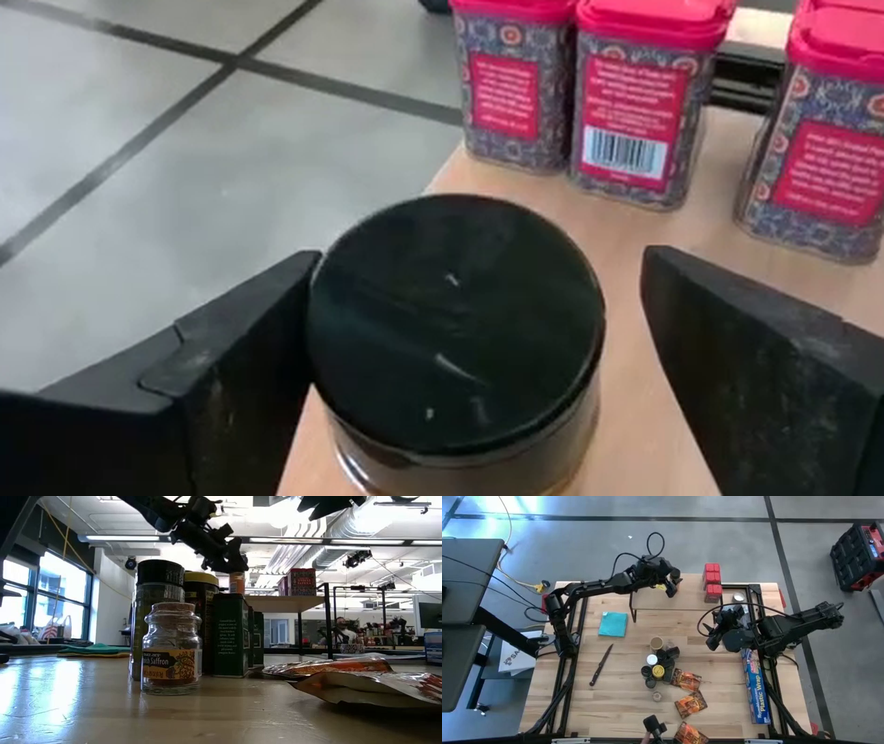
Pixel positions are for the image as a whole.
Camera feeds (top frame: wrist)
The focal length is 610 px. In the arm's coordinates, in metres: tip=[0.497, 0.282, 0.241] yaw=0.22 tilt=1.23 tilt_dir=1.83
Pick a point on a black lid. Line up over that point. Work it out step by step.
Black lid: pixel (455, 324)
Going straight down, the gripper lands at: (477, 273)
Offset right in the picture ≈ -0.004 m
Offset up in the picture ≈ -0.021 m
Picture right, in the arm's axes = (cos(yaw), sin(yaw)) = (cos(0.22), sin(0.22)) = (0.976, 0.218)
Picture up, in the arm's axes = (-sin(yaw), cos(yaw)) = (-0.218, 0.976)
Move = offset right · picture right + offset up · picture up = -0.004 · (0.976, 0.218) + (-0.021) · (-0.218, 0.976) = (0.001, -0.021) m
New position = tip + move = (0.497, 0.282) + (0.001, -0.021) = (0.498, 0.261) m
Distance to move = √(0.001² + (-0.021)²) = 0.021 m
Lined up already (within 0.02 m)? 0.021 ≥ 0.02, so no
